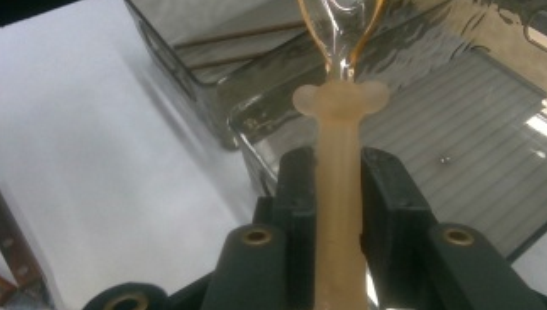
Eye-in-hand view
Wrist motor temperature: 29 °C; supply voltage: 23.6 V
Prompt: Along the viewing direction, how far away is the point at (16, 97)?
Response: Approx. 14.0 inches.

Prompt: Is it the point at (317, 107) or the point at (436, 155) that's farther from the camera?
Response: The point at (436, 155).

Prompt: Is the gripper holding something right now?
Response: Yes, it has a pale, peach-coloured handle between its fingers.

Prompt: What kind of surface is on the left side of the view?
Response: A plain white surface

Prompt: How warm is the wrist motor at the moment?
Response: 29 °C

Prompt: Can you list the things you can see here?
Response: I can see dark gripper fingers, a peach-coloured handle with a clear, shiny end, see-through bins and a white surface.

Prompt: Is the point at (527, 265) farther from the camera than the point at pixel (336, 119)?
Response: Yep.

